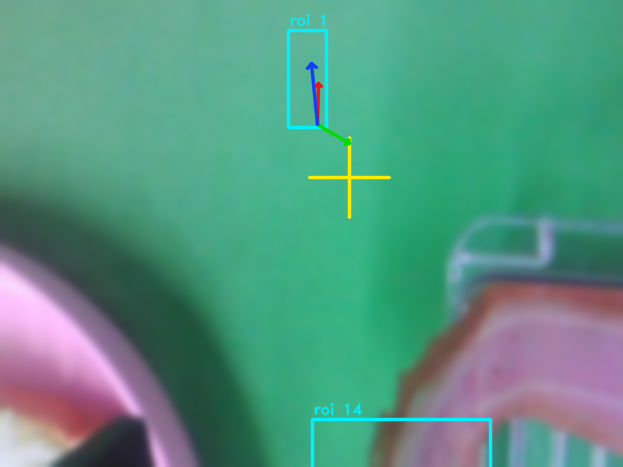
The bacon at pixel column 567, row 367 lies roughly 0.08m from the fingertips.
